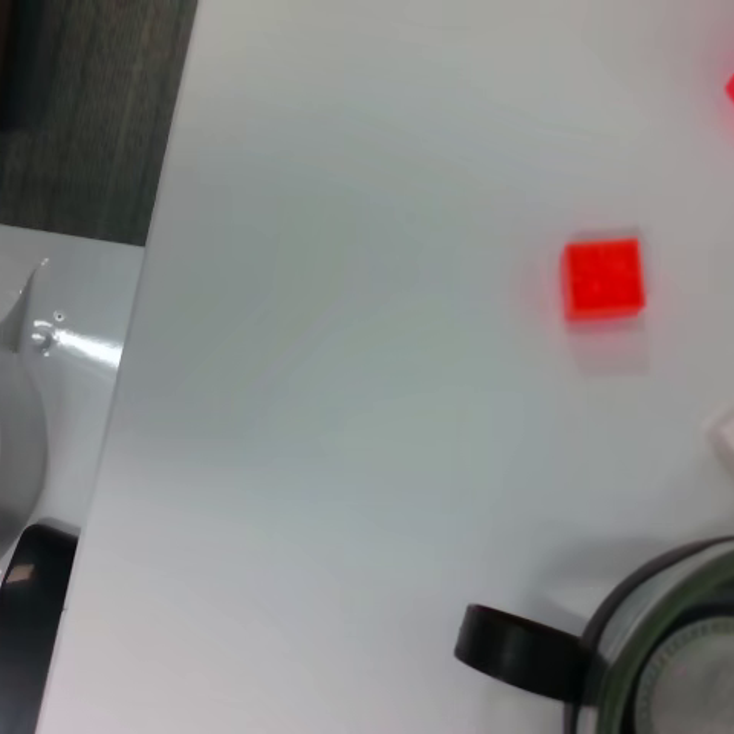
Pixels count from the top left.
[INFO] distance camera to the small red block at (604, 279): 20.9 cm
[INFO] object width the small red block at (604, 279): 1.8 cm
